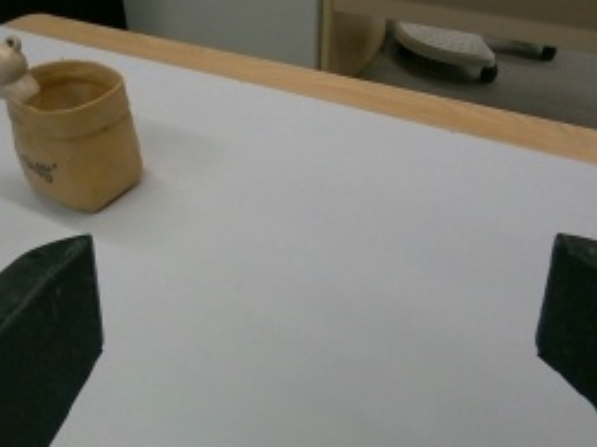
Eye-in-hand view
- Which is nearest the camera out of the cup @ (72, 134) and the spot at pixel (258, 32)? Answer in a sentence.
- Of the cup @ (72, 134) and the spot at pixel (258, 32), the shallower in depth is the cup @ (72, 134).
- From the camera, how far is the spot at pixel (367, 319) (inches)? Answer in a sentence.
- The range from the camera to the spot at pixel (367, 319) is 10.9 inches.
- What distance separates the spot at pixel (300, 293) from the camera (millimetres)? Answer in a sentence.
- The spot at pixel (300, 293) lies at roughly 290 millimetres from the camera.
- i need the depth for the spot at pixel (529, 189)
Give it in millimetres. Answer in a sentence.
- Measured from the camera, the spot at pixel (529, 189) is 369 millimetres away.
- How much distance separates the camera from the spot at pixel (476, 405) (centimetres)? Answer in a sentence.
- Measured from the camera, the spot at pixel (476, 405) is 24.0 centimetres away.
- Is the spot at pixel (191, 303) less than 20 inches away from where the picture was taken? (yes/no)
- yes
